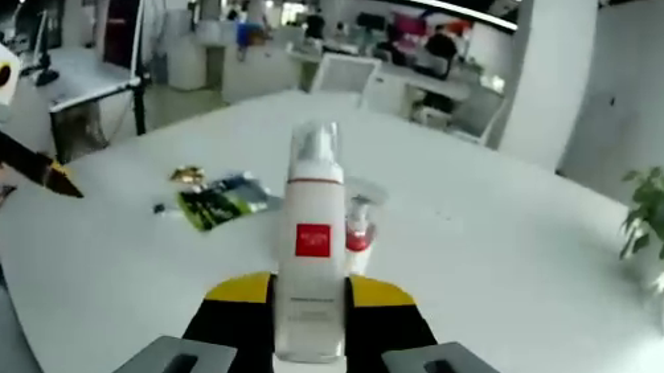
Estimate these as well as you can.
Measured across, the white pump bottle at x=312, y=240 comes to 1.0 in.
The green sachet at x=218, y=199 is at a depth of 17.6 in.
